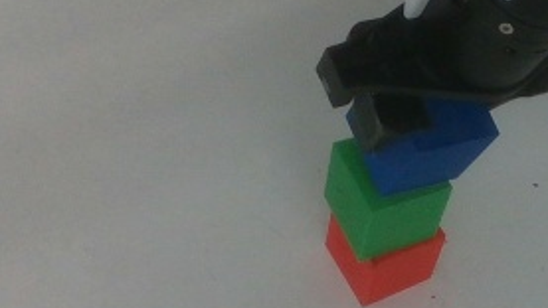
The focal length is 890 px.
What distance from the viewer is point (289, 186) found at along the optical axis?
0.583m

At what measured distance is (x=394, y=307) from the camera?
1.737 feet

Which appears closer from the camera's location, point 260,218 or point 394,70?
point 394,70

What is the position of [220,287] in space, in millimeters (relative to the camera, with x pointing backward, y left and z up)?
(-538, 32, -79)

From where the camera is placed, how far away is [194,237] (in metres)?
0.559

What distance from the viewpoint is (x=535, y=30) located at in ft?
1.068

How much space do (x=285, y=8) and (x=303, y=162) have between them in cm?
14.5

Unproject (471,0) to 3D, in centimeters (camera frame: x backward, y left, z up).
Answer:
(-33.3, -7.4, 5.8)

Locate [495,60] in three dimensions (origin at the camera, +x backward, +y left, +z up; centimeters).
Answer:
(-35.0, -8.7, 3.8)

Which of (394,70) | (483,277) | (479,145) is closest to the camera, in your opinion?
(394,70)

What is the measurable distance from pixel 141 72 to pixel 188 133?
6.4 centimetres

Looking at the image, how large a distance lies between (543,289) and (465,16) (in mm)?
257

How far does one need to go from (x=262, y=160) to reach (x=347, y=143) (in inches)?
4.83

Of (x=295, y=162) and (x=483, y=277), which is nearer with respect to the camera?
(x=483, y=277)

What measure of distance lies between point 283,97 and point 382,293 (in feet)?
0.556

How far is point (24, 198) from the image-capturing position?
0.577 metres

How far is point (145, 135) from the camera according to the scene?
0.608 m

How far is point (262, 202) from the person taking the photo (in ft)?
1.888

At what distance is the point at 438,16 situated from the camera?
35.6 centimetres

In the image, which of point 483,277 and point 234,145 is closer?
point 483,277

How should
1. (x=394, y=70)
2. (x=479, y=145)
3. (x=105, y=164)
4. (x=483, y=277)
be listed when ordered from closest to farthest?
(x=394, y=70) < (x=479, y=145) < (x=483, y=277) < (x=105, y=164)

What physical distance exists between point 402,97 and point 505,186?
8.49 inches

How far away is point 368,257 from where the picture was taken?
492 millimetres
